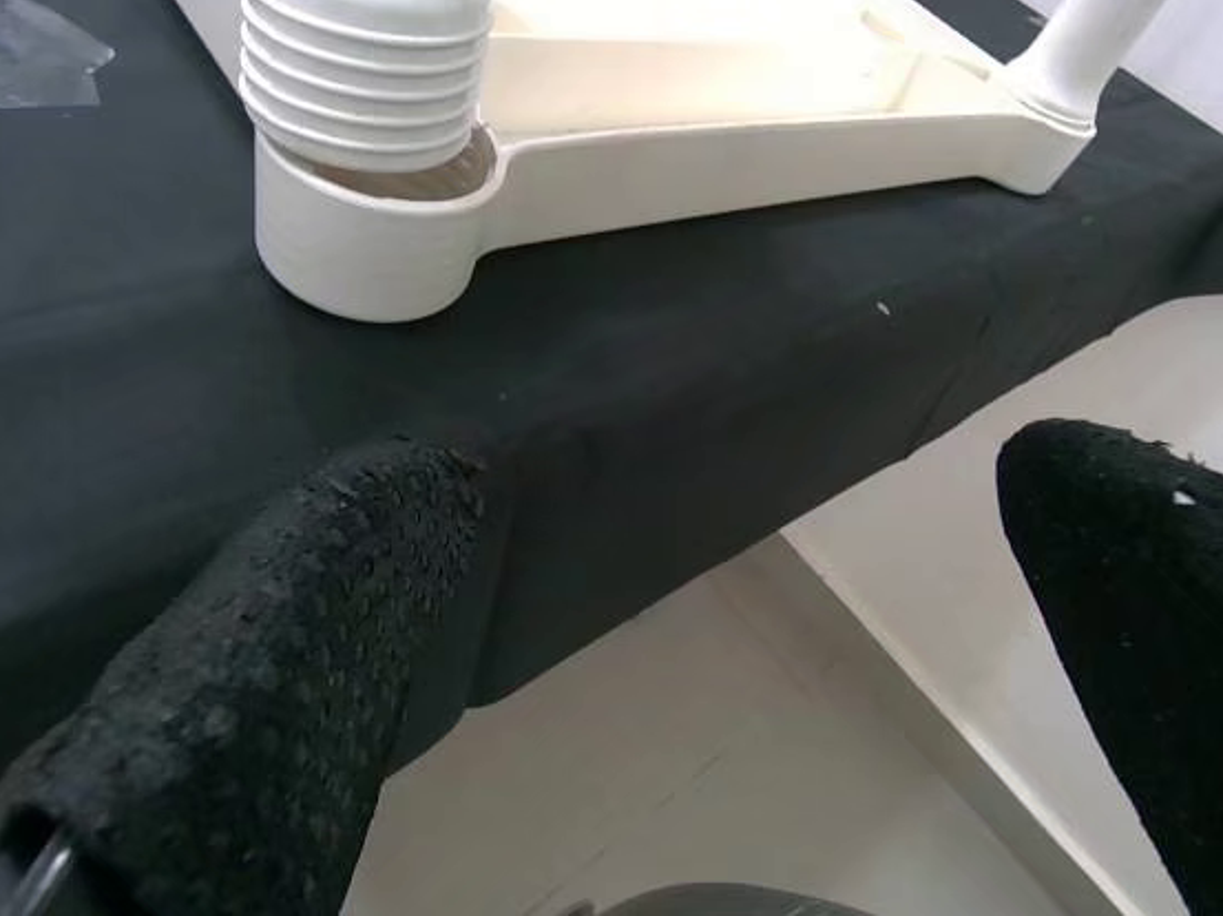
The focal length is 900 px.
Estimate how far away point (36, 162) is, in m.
0.216
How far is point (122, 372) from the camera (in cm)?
18.6
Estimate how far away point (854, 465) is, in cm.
37.2
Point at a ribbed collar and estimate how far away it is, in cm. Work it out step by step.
Location: (368, 43)
Edges: (242, 14), (489, 14)
Size in the image = 489 - 242 = 247 px
Physical size ≈ 4.9 cm
Depth = focal length × physical size / size in the image = 900 × 4.9 / 247 = 17.9 cm
